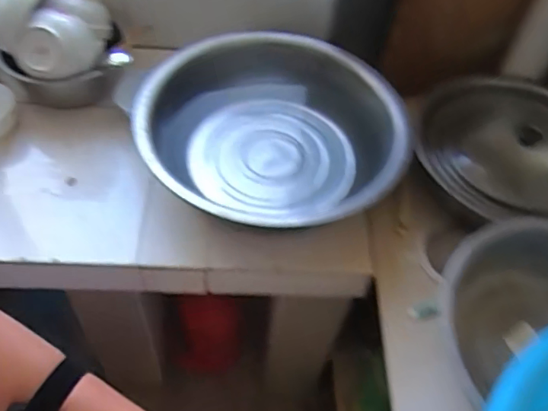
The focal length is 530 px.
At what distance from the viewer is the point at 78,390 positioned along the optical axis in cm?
39.9

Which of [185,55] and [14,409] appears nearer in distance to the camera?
[14,409]

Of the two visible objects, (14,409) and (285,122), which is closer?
(14,409)

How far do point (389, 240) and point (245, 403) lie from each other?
2.263ft

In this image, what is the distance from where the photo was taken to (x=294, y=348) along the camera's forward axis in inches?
50.40

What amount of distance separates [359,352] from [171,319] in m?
0.428

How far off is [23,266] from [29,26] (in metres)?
0.361

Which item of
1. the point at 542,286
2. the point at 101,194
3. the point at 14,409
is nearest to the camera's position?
the point at 14,409

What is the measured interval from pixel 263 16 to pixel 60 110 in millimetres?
398

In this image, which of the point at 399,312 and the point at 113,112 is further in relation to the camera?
the point at 113,112

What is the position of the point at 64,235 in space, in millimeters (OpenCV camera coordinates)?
(-306, 43, 781)

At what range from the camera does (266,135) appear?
891mm

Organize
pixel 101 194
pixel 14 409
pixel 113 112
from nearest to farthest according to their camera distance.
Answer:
pixel 14 409
pixel 101 194
pixel 113 112

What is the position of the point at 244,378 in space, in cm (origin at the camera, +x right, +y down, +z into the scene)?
(-7.0, 41.9, 130.0)

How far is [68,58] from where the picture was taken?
83.9 cm

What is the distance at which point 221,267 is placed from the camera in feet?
2.597

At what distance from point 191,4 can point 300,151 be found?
0.336 m

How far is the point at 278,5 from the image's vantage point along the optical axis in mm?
951

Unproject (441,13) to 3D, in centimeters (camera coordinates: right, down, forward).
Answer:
(29.6, -33.9, 91.5)

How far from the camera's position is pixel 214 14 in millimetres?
963

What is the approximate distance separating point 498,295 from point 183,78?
1.937 feet

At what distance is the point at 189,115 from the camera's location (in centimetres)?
89.3

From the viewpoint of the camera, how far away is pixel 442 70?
992 millimetres
